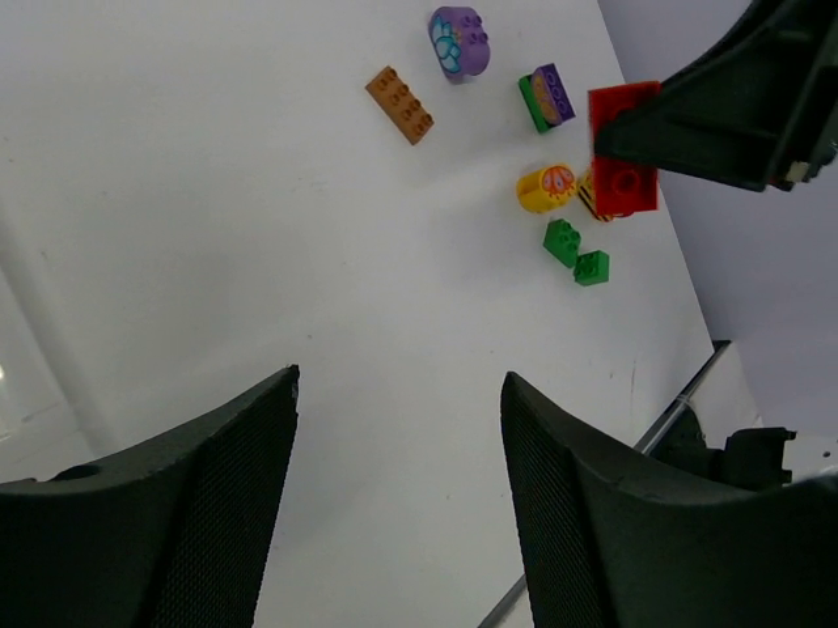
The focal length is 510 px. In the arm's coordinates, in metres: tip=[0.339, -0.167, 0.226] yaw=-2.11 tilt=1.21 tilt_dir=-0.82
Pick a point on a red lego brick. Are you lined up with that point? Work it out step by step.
Red lego brick: at (623, 186)
Where the gripper would land if lowered vertically: (202, 408)
Offset right in the image ≈ 0.149 m
Offset up in the image ≈ 0.114 m
Image right, in the arm's axes = (cos(yaw), sin(yaw)) = (cos(-2.11), sin(-2.11)) = (-0.513, -0.858)
Image up, in the arm's axes = (-sin(yaw), cos(yaw)) = (0.858, -0.513)
Move = offset right × image right + offset up × image up = 0.149 × (-0.513, -0.858) + 0.114 × (0.858, -0.513) = (0.021, -0.186) m
New position = tip + move = (0.339, -0.167) + (0.021, -0.186) = (0.360, -0.353) m
Length of the move = √(0.021² + (-0.186)²) = 0.187 m
Lined up (within 0.02 m)? 0.187 ≥ 0.02, so no
